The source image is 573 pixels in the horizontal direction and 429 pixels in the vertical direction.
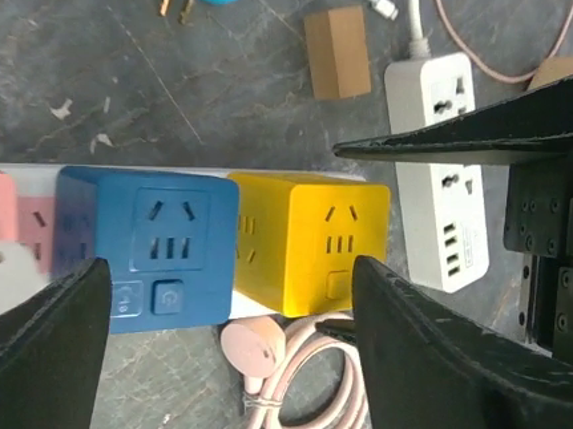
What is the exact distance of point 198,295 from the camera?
0.224 meters

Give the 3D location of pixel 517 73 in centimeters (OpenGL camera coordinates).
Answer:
(18.0, 11.1, -46.4)

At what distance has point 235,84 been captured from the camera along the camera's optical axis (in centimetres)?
32.1

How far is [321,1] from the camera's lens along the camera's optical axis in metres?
0.347

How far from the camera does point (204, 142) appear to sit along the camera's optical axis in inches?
12.42

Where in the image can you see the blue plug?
[149, 242]

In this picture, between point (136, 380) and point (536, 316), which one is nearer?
point (536, 316)

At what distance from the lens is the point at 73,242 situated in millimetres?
216

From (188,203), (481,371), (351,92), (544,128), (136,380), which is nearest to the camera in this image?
(481,371)

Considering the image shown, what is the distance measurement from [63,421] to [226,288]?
12.9 cm

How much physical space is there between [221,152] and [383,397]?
0.731 feet

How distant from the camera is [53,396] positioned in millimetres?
99

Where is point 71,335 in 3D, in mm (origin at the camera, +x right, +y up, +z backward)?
(-42, -23, -108)

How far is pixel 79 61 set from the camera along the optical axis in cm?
27.0

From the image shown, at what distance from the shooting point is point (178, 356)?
0.326m

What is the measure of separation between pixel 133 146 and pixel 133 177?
0.095m

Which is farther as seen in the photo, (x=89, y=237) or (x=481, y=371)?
(x=89, y=237)

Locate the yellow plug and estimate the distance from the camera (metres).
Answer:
(315, 242), 0.256 metres

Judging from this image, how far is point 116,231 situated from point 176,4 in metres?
0.149
